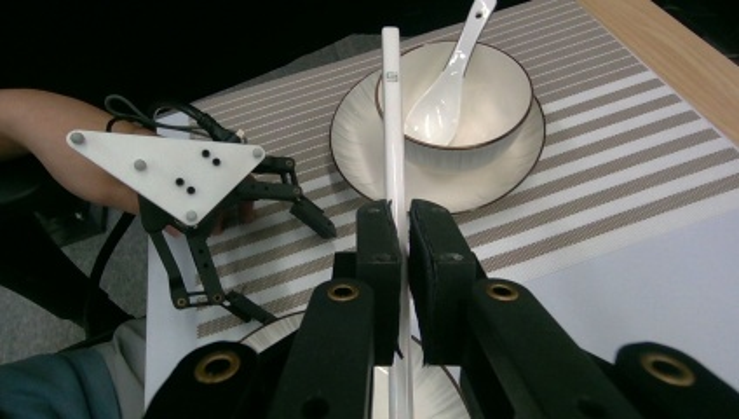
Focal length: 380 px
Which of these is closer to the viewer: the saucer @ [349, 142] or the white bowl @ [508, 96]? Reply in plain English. Of the saucer @ [349, 142] and the white bowl @ [508, 96], the one in front from the camera's view is the white bowl.
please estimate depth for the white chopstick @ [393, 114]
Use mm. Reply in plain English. The white chopstick @ [393, 114] appears at a camera distance of 124 millimetres.
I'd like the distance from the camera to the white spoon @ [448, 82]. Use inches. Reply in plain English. The camera sees the white spoon @ [448, 82] at a depth of 12.3 inches.
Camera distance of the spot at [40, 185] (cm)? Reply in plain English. The distance from the camera to the spot at [40, 185] is 29.7 centimetres.
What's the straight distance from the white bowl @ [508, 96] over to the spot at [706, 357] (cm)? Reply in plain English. The spot at [706, 357] lies at a distance from the white bowl @ [508, 96] of about 21.6 centimetres.
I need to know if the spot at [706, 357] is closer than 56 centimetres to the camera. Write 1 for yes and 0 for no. 1
